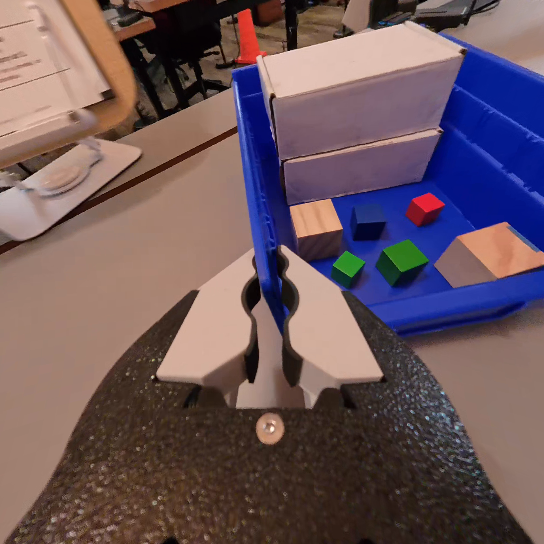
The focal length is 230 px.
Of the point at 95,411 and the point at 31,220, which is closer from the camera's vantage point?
the point at 95,411

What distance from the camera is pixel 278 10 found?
11.280 feet

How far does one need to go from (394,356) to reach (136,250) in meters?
0.29

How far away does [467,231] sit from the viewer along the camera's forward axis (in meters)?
0.21

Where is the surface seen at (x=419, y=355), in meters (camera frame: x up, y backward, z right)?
(-0.062, -0.168, 0.109)

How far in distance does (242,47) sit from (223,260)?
11.544ft

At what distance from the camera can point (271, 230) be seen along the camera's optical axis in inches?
6.07

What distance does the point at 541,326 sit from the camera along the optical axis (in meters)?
0.17

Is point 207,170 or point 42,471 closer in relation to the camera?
point 42,471

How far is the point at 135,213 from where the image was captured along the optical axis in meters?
0.31

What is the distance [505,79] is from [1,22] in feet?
1.44

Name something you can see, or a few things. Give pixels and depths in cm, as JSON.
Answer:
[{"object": "orange cone", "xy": [247, 38], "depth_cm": 255.3}, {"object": "blue bin", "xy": [476, 309], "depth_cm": 12.6}]

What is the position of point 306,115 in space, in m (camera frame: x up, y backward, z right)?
(0.135, -0.196, 0.029)

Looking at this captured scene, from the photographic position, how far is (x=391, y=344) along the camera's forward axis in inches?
2.92

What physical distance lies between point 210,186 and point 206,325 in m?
0.28

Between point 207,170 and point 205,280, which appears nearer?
point 205,280

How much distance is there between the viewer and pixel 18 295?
25.6cm

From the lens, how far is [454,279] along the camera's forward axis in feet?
0.60
